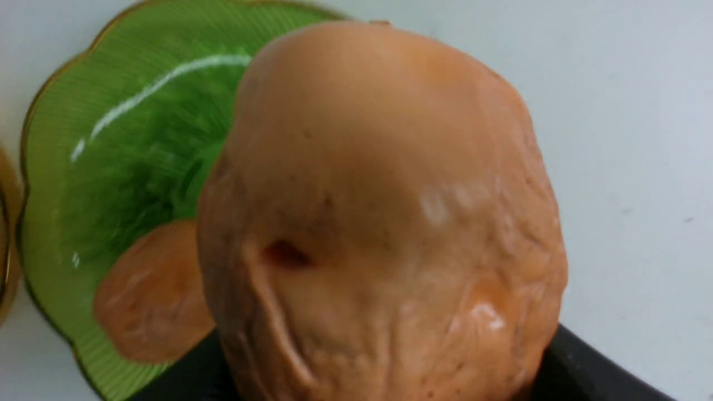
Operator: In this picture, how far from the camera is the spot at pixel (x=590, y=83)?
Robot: 24 cm
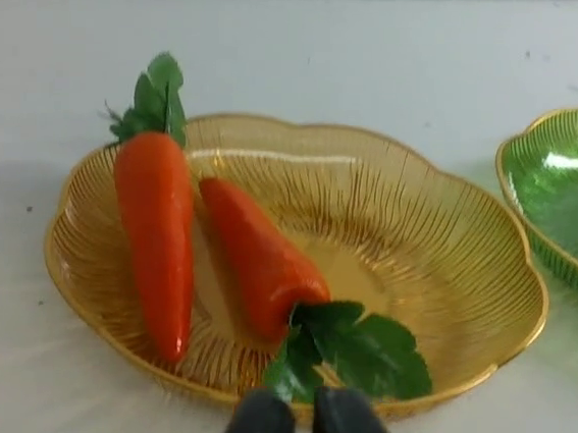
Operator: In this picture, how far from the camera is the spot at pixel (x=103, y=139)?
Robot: 60 cm
